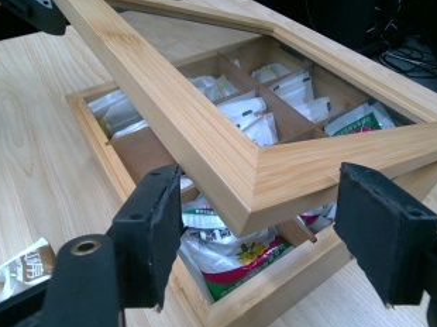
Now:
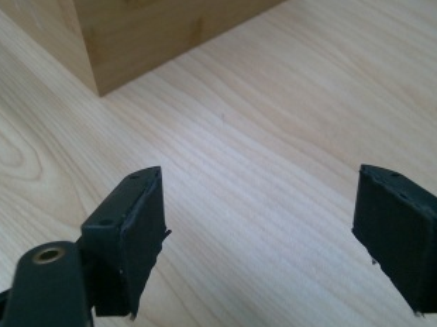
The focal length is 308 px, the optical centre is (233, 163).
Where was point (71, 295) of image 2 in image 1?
on the gripper
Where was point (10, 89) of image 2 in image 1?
out of view
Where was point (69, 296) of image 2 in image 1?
on the gripper
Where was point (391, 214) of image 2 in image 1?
on the gripper
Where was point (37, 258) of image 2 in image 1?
on the gripper
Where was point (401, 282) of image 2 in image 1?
on the gripper
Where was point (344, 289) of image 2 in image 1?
out of view
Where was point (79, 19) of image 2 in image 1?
out of view
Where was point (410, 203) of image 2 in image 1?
on the gripper
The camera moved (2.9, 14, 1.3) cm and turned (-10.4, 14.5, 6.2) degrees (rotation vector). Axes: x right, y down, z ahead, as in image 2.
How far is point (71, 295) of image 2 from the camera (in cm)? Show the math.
In image 1: it moves with the camera, so can't triangulate
Depth by eye: about 5.2 cm
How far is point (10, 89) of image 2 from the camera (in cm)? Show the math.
In image 1: out of view, so can't triangulate
Depth by eye: about 18.2 cm
